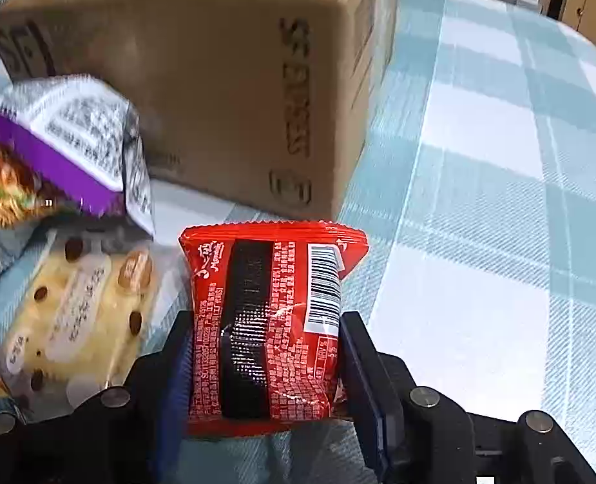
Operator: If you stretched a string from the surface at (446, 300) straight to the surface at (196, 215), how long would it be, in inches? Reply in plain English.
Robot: From the surface at (446, 300) to the surface at (196, 215) it is 4.6 in.
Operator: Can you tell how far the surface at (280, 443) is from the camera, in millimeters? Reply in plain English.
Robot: The distance between the lens and the surface at (280, 443) is 120 mm.
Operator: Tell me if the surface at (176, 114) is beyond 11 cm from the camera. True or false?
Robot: True
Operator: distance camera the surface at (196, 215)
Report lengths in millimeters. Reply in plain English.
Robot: The z-distance from the camera to the surface at (196, 215) is 178 mm.
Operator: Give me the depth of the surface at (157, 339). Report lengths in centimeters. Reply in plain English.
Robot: The camera is separated from the surface at (157, 339) by 14.1 cm.
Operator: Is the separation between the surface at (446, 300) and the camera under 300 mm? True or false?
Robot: True
